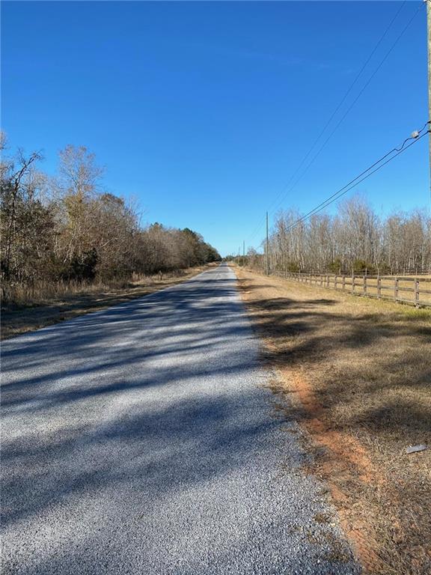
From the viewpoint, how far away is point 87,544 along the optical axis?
2.23 meters

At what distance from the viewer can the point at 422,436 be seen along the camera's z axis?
342cm

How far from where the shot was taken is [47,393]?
16.3 ft

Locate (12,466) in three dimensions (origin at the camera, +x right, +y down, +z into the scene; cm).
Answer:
(-172, 152, 314)

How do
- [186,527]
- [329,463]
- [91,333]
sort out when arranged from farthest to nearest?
[91,333] → [329,463] → [186,527]

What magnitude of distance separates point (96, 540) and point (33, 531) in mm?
447

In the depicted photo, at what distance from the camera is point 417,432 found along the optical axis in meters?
3.52

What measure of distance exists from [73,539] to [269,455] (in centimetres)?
165

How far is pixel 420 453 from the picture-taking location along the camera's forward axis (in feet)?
10.3

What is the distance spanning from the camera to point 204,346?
7.81m

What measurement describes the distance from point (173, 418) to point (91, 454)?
3.32 feet

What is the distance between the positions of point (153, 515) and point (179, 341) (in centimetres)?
587

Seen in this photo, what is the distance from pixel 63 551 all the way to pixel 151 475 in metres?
0.85

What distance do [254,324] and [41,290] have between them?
42.9ft

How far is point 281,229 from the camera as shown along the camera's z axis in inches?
2763

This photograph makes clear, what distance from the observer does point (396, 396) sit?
445 cm

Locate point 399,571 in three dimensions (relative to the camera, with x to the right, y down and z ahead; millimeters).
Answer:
(974, 1506, 1970)

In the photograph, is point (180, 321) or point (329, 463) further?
point (180, 321)

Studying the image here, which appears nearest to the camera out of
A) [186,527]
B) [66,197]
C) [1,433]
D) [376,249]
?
[186,527]

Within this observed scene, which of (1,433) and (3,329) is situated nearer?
(1,433)

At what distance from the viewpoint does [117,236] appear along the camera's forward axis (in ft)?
108

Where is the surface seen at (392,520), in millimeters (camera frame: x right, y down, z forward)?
(1120, 1475, 2350)

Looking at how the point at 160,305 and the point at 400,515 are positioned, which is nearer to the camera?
the point at 400,515
